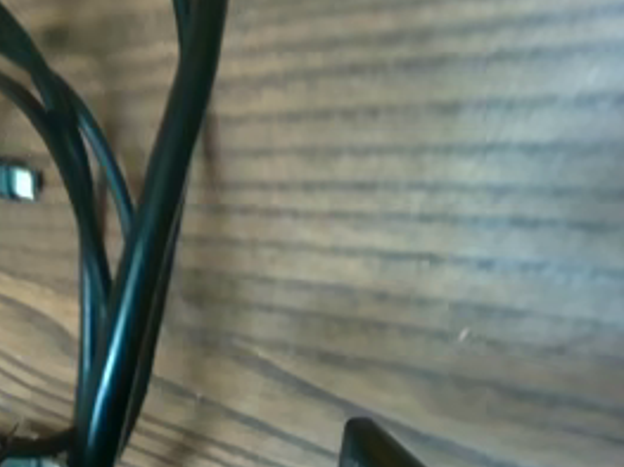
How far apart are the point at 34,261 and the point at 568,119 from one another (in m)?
0.135

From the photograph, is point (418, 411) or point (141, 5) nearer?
point (418, 411)

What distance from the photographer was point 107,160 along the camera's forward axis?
0.186 m

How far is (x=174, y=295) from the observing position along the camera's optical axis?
0.599ft

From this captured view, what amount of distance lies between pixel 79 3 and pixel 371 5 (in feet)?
0.267

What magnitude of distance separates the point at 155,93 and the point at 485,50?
0.078 metres

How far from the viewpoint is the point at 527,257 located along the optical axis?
0.496 feet

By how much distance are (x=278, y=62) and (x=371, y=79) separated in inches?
0.87

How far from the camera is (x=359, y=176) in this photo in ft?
0.538

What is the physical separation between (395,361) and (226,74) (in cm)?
7.3

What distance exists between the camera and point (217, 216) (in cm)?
17.8

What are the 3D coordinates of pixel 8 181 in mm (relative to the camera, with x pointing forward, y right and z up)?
(203, -84, 14)

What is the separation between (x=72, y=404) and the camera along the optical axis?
0.641 ft

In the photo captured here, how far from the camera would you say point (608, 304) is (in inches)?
5.75

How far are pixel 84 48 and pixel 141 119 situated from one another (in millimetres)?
28

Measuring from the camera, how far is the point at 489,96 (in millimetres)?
153

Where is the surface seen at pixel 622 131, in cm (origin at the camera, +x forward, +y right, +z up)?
(14.5, 5.3, 1.8)

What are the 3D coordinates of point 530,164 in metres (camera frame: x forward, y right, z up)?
(0.151, 0.039, 0.013)

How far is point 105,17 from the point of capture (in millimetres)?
191

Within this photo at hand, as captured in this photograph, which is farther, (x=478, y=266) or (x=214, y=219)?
(x=214, y=219)
